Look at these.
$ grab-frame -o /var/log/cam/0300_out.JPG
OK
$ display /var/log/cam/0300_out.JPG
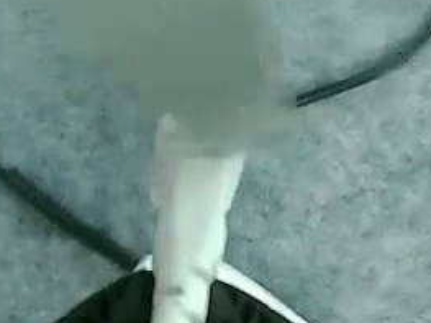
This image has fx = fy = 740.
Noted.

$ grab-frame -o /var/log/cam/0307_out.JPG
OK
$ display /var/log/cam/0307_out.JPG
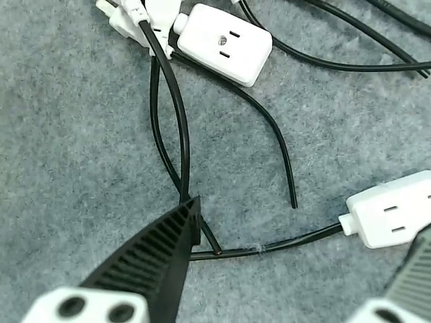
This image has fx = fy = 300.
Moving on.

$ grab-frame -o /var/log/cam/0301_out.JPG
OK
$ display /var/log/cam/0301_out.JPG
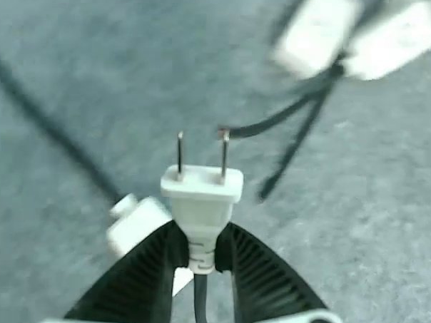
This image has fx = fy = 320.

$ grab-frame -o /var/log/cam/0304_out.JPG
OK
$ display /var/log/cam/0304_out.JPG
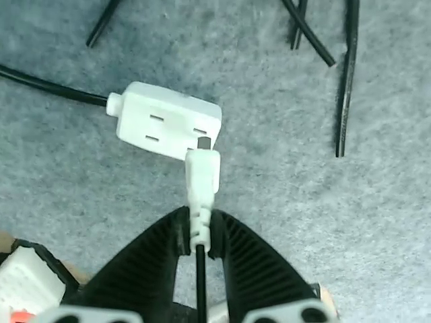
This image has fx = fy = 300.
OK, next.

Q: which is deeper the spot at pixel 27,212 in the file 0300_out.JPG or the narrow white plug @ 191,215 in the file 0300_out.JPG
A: spot at pixel 27,212 in the file 0300_out.JPG
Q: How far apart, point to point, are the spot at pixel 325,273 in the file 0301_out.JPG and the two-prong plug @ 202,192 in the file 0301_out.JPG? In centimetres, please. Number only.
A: 13.3
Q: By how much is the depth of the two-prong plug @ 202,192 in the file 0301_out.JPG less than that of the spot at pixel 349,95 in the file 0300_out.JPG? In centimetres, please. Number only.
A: 10.4
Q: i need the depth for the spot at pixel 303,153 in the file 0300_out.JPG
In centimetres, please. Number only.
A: 20.5
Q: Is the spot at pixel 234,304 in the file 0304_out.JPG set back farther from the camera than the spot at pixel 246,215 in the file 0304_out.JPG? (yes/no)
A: no
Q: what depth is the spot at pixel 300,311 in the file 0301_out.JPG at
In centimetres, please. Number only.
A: 8.0
